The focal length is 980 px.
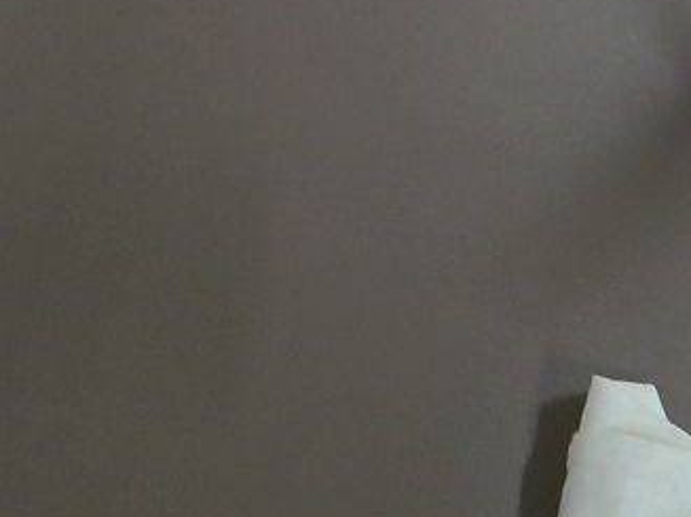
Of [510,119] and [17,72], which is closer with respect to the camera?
[17,72]

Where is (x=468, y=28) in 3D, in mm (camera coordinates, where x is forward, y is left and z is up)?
(359, -45, 84)

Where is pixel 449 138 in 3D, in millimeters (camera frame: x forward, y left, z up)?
(340, -36, 42)

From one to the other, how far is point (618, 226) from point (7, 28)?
0.216 meters

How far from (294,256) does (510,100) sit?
10.3 centimetres

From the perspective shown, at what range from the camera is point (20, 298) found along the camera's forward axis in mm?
285

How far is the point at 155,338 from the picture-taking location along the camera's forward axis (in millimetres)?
290

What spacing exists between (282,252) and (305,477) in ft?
0.231

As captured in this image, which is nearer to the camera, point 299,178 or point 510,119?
point 299,178

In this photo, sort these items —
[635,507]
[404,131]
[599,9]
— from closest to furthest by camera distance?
[635,507] < [404,131] < [599,9]

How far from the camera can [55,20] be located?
319 mm

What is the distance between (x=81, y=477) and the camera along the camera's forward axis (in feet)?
0.892

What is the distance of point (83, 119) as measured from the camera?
309mm

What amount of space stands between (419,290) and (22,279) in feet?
0.402

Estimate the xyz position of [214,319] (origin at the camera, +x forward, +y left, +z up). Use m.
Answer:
(0.297, 0.040, -0.018)

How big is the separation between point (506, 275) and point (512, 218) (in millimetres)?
21

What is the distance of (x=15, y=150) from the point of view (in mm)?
300

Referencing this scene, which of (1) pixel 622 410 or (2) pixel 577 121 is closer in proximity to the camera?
(1) pixel 622 410

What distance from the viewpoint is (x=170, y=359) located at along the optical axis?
28.9cm

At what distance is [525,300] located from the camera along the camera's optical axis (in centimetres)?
32.6

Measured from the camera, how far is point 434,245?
32.4 centimetres

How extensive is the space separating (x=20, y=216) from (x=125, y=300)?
1.60 inches

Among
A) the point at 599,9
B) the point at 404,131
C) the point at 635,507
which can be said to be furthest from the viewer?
the point at 599,9
